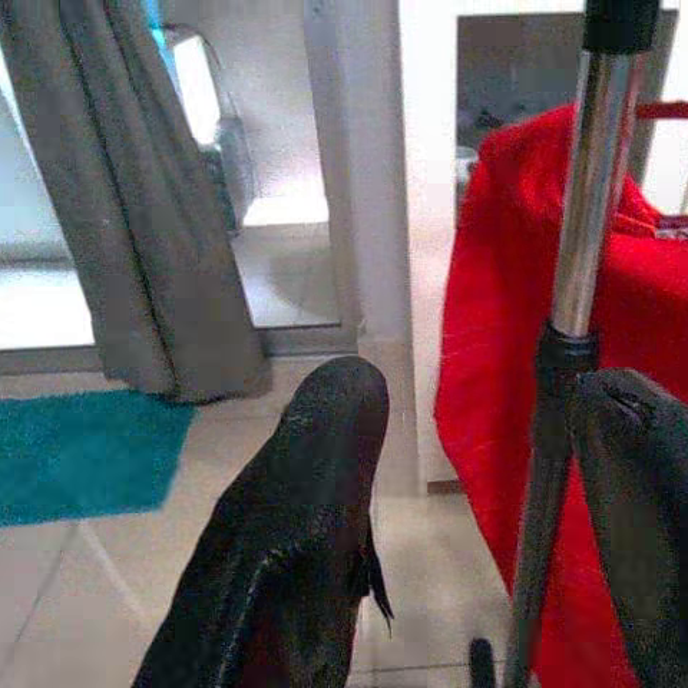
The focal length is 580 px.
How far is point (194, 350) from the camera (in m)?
1.09
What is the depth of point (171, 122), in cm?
86.8
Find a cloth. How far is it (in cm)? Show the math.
Position in the image: (138, 208)
Endpoints: (59, 218), (207, 171)
Span in pixels = sqrt((207 - 59)^2 + (218 - 171)^2) = 155 px
True span ≈ 24.2 cm
Depth = focal length * true span / span in pixels = 580 * 24.2 / 155 = 90.6 cm
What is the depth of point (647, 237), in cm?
25.9
